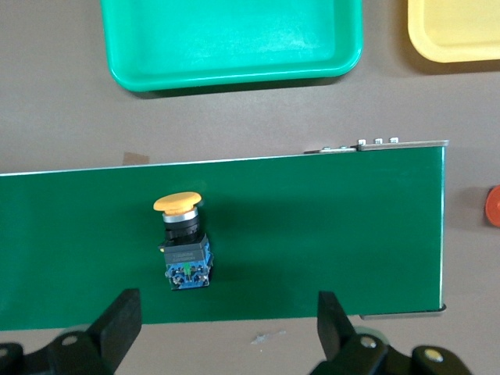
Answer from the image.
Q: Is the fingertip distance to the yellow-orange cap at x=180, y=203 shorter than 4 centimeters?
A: No.
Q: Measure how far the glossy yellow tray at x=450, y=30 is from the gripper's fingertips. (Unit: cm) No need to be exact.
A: 34
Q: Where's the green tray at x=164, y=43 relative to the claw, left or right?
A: left
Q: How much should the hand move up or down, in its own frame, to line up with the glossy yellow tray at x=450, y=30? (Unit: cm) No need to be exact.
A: up 20
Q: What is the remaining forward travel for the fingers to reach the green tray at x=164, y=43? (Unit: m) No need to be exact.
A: 0.18
